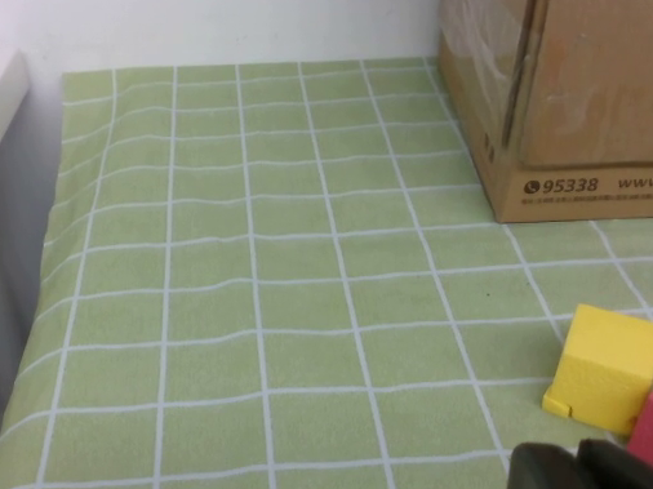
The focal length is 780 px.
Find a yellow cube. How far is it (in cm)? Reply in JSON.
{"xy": [603, 382], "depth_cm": 32.7}
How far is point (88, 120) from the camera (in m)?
0.59
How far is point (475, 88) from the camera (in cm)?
49.4
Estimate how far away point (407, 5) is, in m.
0.60
